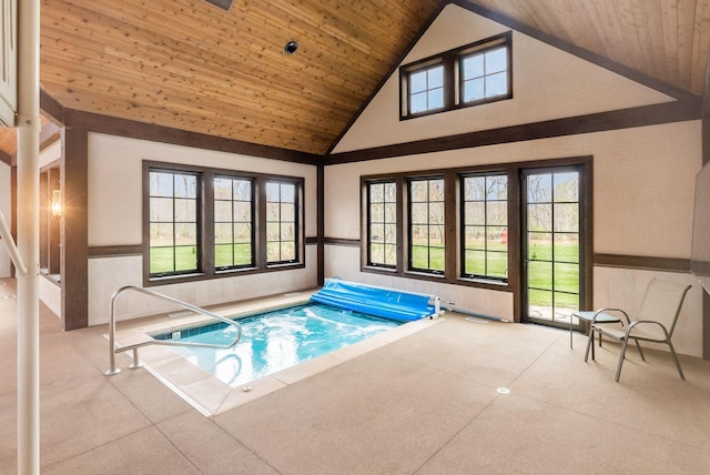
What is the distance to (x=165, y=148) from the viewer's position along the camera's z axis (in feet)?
19.1

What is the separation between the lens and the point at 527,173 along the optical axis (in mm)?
5387

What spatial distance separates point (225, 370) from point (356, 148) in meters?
4.93

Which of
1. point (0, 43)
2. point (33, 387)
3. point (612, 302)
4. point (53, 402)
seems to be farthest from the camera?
point (612, 302)

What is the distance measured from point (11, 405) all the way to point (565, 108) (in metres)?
6.66

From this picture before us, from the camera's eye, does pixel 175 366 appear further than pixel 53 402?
Yes

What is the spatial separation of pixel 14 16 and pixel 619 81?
18.4 ft

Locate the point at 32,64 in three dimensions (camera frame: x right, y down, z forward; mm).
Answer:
(-996, -533, 1153)

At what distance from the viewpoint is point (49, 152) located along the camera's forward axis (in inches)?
256

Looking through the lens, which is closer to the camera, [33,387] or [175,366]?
[33,387]

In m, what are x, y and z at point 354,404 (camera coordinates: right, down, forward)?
(0.00, 1.37, 3.06)

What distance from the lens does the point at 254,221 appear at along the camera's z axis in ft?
23.6

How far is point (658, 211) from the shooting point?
14.2ft

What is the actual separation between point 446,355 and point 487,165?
3.01 metres

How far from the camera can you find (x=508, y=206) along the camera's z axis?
5.49 meters

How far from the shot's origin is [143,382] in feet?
11.3

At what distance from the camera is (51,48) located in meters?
4.10

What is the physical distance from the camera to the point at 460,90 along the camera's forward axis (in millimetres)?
6023

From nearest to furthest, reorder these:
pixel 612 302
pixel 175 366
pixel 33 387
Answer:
pixel 33 387, pixel 175 366, pixel 612 302

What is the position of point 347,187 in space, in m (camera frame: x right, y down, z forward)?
(-0.15, -1.04, 7.70)

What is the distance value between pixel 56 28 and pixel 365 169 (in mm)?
4878

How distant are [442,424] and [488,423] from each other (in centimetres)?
35

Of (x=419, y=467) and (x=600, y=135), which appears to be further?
(x=600, y=135)
